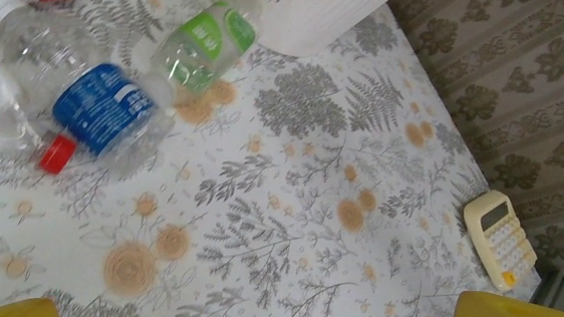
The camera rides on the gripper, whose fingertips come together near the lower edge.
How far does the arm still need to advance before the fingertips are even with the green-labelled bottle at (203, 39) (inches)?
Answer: ~11.8 inches
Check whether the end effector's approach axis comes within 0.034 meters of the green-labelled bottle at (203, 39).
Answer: No
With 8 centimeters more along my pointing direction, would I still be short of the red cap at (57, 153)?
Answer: Yes
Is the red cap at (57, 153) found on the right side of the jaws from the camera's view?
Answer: No
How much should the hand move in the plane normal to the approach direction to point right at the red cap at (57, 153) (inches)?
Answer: Left by 5.4 inches, down by 1.5 inches
